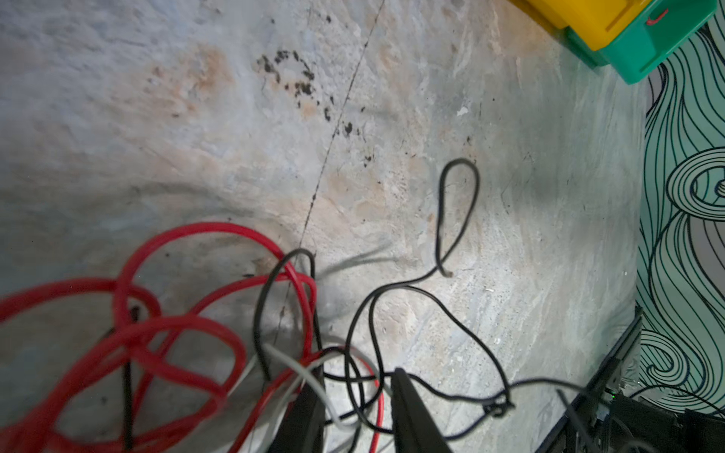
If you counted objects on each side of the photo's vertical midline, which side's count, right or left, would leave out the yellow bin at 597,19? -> left
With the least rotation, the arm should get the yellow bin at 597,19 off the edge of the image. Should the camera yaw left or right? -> left
